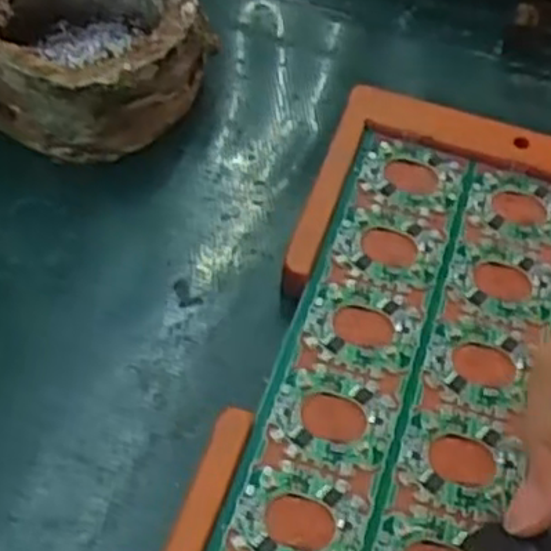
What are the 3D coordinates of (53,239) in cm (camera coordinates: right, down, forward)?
(-7.7, -1.2, 30.3)

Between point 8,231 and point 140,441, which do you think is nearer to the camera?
point 140,441

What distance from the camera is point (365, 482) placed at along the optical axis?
0.251 metres

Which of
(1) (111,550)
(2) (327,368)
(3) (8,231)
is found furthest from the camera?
(3) (8,231)

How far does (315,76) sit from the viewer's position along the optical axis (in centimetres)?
35.8

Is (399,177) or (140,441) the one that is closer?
(140,441)

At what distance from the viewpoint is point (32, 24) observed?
1.142 feet

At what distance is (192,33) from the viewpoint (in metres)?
0.319

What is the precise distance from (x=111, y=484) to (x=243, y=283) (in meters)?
0.084

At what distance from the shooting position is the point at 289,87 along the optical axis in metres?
0.355

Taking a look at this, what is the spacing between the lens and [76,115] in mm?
308

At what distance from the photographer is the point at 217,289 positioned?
299mm

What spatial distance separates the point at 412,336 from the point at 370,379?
0.021 metres

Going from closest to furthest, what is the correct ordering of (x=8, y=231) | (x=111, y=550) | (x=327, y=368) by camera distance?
(x=111, y=550) → (x=327, y=368) → (x=8, y=231)

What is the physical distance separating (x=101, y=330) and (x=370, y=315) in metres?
0.088

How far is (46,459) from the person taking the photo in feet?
0.844

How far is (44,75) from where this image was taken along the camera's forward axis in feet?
0.964

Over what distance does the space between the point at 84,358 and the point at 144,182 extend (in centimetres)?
7.4

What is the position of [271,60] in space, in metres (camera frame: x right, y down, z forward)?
(-0.002, -0.088, 0.364)

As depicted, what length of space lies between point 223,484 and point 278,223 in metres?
0.107

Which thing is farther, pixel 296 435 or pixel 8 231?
pixel 8 231

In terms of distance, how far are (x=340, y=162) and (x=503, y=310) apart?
0.080 m

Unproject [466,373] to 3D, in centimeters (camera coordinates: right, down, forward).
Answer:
(6.0, 3.1, 27.7)
